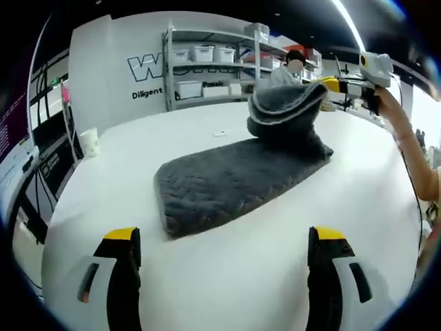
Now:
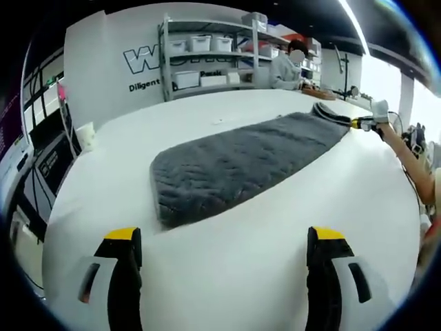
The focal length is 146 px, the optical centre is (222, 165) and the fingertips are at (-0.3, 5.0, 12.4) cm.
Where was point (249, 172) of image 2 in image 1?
[252, 184]
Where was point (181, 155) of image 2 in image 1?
[185, 167]
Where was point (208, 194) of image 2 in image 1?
[212, 206]
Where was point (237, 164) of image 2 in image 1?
[240, 177]
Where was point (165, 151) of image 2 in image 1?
[169, 163]
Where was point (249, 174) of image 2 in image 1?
[251, 186]
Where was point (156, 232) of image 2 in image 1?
[161, 241]
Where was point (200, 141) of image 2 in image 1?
[204, 154]
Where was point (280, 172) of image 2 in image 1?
[281, 184]
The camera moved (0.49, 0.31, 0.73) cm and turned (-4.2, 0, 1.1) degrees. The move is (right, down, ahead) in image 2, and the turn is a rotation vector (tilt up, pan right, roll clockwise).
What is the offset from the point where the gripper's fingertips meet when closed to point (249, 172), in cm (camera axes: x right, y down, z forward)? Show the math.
In image 1: (252, 184)
Lens distortion: small
With the camera's turn undone = (252, 184) rotated by (4.2, 0, -1.1) degrees = (252, 173)
Disparity in x = 252 - 249 = 3 px, too small to triangulate
Estimated depth ≈ 19.7 cm
Right of the camera = (x - centre x) · depth / focal length = (249 - 222) · 19.7 / 146 = 3.6 cm
Down from the camera = (y - centre y) · depth / focal length = (172 - 165) · 19.7 / 146 = 0.9 cm
From the fingertips = (right, down, depth) - fingertips = (3.6, 0.9, 19.7) - (-0.3, 5.0, 12.4) = (3.9, -4.1, 7.3) cm
Would the fingertips close on that exact spot? no
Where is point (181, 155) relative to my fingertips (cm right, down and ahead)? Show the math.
In image 1: (185, 167)
Lens distortion: small
With the camera's turn undone = (185, 167) rotated by (4.2, 0, -1.1) degrees = (185, 157)
Disparity in x = 185 - 181 = 4 px, too small to triangulate
Estimated depth ≈ 24.2 cm
Right of the camera ≈ -7.0 cm
Down from the camera ≈ -1.7 cm
From the fingertips = (right, down, depth) - fingertips = (-7.0, -1.7, 24.2) - (-0.3, 5.0, 12.4) = (-6.7, -6.7, 11.8) cm
Would the fingertips close on that exact spot? no
